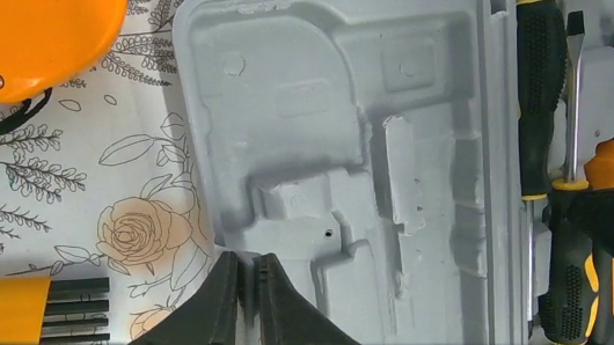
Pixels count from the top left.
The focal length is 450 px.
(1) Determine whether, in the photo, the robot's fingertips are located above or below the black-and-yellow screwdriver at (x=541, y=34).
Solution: In the photo, the robot's fingertips are below the black-and-yellow screwdriver at (x=541, y=34).
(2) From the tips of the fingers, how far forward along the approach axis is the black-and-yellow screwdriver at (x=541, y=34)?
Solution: The black-and-yellow screwdriver at (x=541, y=34): 0.083 metres.
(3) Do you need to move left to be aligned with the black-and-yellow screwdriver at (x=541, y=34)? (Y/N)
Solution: N
